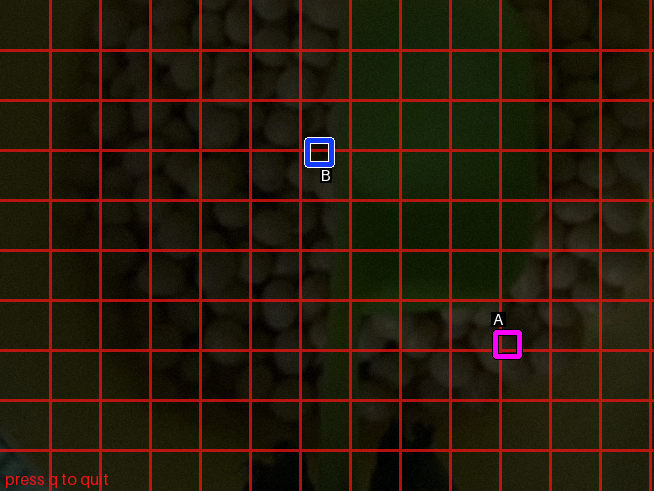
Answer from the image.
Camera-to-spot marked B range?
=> 16cm
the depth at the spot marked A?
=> 16cm
